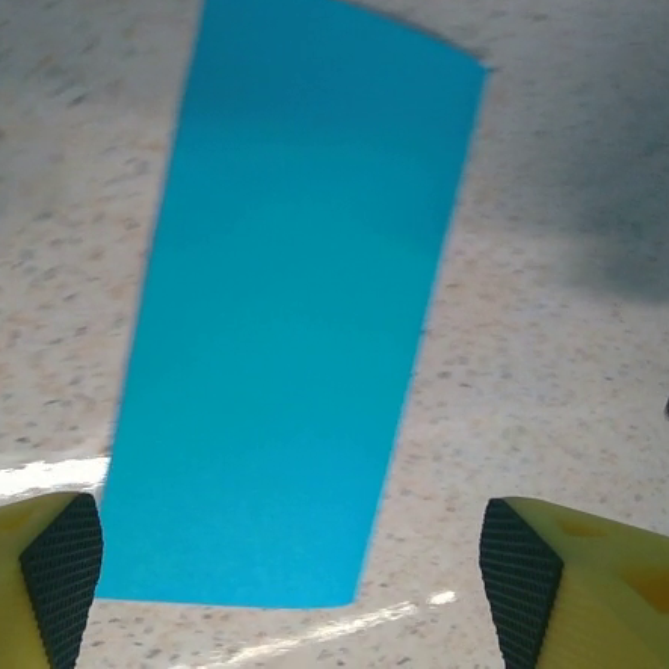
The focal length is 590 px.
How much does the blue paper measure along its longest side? ~7.8 in
